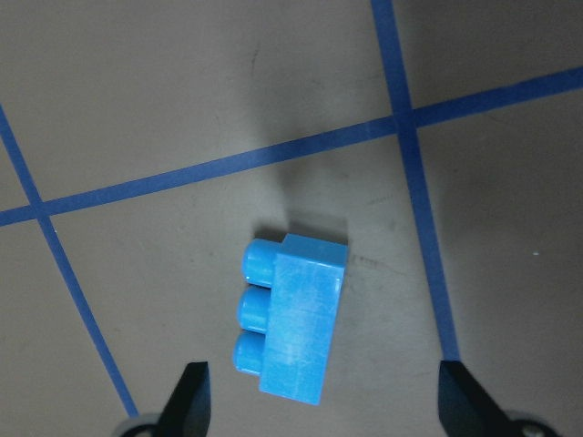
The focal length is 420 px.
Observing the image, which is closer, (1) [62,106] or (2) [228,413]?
(1) [62,106]

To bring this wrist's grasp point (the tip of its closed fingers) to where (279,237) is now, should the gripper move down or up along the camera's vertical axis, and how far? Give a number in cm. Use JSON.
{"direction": "up", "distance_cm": 4.7}

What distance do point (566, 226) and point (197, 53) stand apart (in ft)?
0.706

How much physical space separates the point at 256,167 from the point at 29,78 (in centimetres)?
14.5

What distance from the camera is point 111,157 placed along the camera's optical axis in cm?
25.6

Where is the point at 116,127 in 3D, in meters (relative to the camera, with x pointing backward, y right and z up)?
(-0.249, -0.105, 0.055)

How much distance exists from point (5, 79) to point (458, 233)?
279 mm

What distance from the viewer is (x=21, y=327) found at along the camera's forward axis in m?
0.315

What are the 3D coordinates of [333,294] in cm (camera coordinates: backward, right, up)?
(-22.6, 2.1, -4.0)

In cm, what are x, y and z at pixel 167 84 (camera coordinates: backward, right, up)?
(-23.5, -7.1, 7.6)

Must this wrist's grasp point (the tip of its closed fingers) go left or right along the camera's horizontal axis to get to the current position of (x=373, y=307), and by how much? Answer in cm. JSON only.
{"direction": "right", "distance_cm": 3.6}

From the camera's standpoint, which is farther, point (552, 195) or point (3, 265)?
point (3, 265)

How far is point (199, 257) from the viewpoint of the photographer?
0.882ft

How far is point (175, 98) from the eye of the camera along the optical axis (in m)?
0.237

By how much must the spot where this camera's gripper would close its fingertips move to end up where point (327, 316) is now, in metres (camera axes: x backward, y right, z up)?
(-0.071, 0.006, 0.005)

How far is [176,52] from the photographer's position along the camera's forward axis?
229 millimetres

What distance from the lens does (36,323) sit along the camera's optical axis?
12.24 inches

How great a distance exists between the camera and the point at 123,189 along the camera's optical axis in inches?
10.31

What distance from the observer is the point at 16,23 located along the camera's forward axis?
24.0cm

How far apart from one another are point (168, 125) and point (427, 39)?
0.146 meters

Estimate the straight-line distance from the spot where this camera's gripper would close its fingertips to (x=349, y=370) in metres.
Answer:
0.126

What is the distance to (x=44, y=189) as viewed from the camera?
27.2 centimetres

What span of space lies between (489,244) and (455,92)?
8.4 centimetres

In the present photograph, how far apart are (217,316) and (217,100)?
13.9 cm

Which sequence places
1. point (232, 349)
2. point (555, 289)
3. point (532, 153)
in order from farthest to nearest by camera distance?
1. point (232, 349)
2. point (555, 289)
3. point (532, 153)

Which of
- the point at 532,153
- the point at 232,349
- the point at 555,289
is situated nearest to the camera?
the point at 532,153

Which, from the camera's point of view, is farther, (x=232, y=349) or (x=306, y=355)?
(x=232, y=349)
